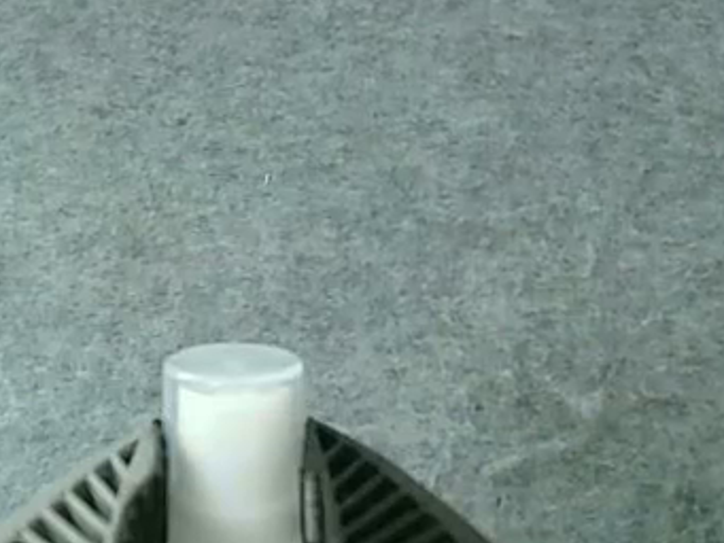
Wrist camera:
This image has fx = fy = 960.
A straight line from the surface at x=523, y=414 to the surface at x=536, y=92 would be 5.9 inches long.
The surface at x=347, y=276 appears at a camera distance of 14.4 inches.
Taking depth into account, the surface at x=298, y=183 and the surface at x=398, y=404 are 4.0 inches apart.
Relative to the camera, the surface at x=536, y=92 sits at a depth of 16.6 inches.
Along the camera's viewing axis, the surface at x=190, y=47 is 16.7 inches out.
In the real scene, the surface at x=190, y=47 and the surface at x=347, y=276 are separated by 5.4 inches, point to point.
